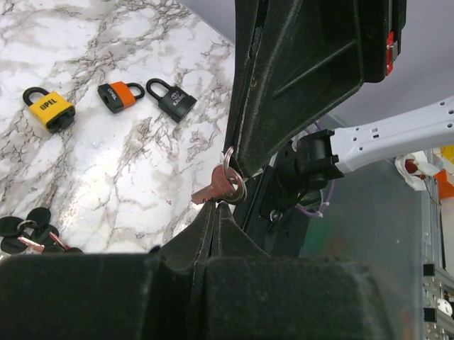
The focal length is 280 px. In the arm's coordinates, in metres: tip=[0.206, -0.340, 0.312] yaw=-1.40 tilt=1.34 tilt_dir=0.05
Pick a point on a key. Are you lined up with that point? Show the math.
Key: at (213, 191)
Spot straight below the gripper: (217, 208)
Gap right in the picture ~ -0.009 m
Gap up in the picture ~ 0.004 m
Picture right, in the arm's axes = (cos(yaw), sin(yaw)) = (cos(-1.40), sin(-1.40)) = (0.170, -0.985)
Picture up, in the arm's axes = (-sin(yaw), cos(yaw)) = (0.985, 0.170)
Move = gap right * picture right + gap up * picture up = -0.009 * (0.170, -0.985) + 0.004 * (0.985, 0.170) = (0.002, 0.010) m
Target = tip + move = (0.206, -0.340) + (0.002, 0.010) = (0.208, -0.330) m
Length of the move = sqrt(0.002**2 + 0.010**2) = 0.010 m
Lined up (within 0.02 m)? 0.010 < 0.02, so yes
